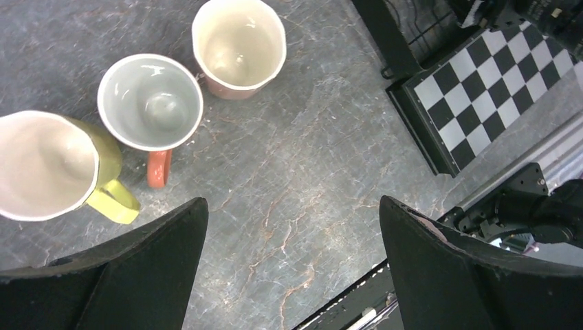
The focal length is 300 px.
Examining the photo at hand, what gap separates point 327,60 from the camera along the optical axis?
1.311ft

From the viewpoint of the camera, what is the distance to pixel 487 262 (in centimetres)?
6.9

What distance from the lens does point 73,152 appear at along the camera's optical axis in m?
0.315

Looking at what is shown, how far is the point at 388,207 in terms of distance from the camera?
0.134 metres

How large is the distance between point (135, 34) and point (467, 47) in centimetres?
43.6

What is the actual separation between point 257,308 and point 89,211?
0.236 meters

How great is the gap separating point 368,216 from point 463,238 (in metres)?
0.350

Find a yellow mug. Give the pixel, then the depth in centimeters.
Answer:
(49, 165), 28.1 centimeters

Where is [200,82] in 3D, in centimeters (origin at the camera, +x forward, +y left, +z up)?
(35.4, 11.5, 9.9)

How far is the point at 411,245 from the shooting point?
0.351 ft

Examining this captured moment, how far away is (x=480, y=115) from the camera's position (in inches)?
17.10

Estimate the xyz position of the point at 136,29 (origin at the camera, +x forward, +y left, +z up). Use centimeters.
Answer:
(33.2, 18.0, 15.4)

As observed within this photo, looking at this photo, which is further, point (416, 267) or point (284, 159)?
point (284, 159)

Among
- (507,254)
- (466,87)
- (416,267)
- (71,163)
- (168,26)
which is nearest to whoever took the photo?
(507,254)

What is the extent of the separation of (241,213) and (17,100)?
10.40 inches

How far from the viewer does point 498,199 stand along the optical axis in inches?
19.16

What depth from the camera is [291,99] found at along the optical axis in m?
0.389

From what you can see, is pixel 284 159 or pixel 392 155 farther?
pixel 392 155

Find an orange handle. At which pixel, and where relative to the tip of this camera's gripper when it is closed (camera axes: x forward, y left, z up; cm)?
(158, 169), offset (12.2, 12.4, 1.5)

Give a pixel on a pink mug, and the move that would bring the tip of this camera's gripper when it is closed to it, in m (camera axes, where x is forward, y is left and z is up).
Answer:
[239, 45], offset (0.189, 0.063, 0.156)
